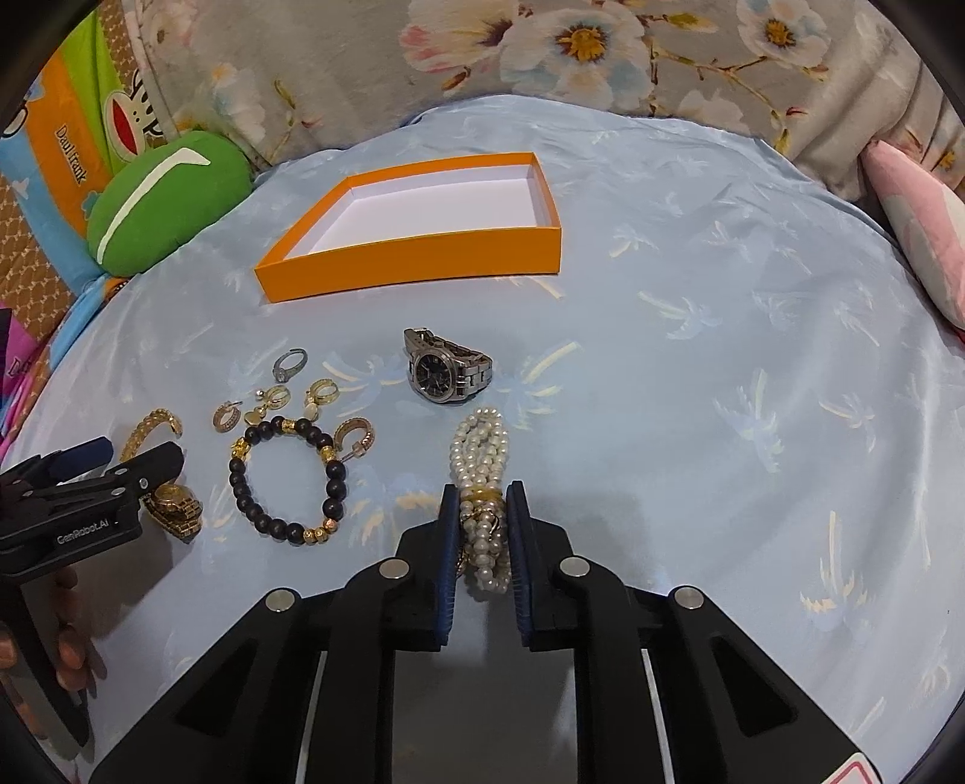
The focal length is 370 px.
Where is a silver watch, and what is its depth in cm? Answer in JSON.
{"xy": [447, 371], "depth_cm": 15.0}
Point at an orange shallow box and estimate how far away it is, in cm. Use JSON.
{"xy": [470, 216], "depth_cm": 28.3}
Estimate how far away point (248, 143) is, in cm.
46.0
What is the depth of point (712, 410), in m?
0.141
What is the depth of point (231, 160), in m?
0.451
